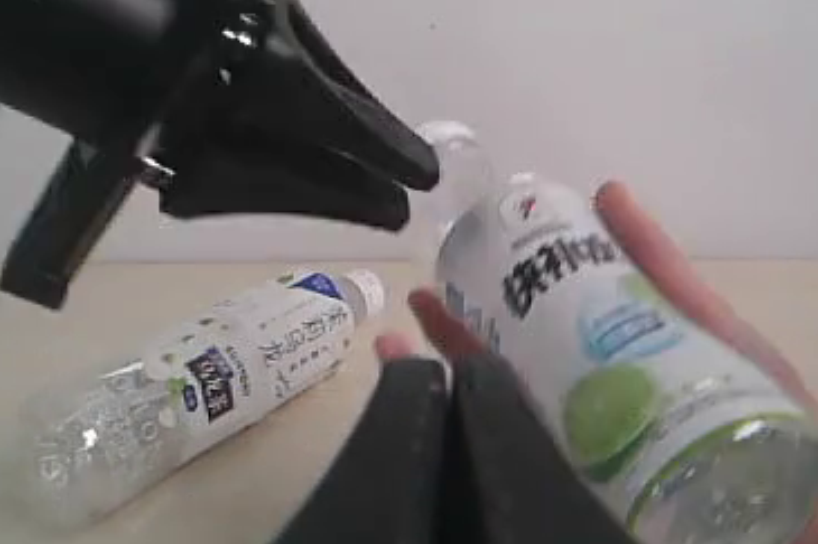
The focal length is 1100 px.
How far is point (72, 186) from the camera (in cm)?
29.2
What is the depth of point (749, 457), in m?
0.256
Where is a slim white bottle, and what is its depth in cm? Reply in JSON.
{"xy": [104, 433], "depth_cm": 50.1}
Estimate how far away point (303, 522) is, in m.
0.083
